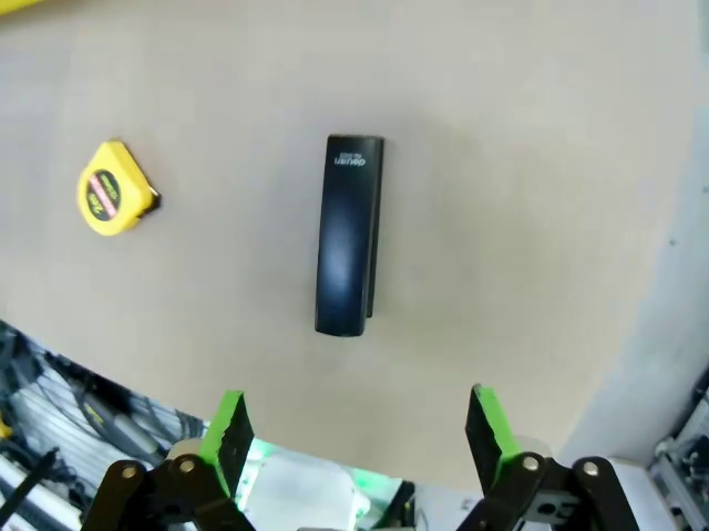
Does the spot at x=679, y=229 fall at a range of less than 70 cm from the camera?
nope
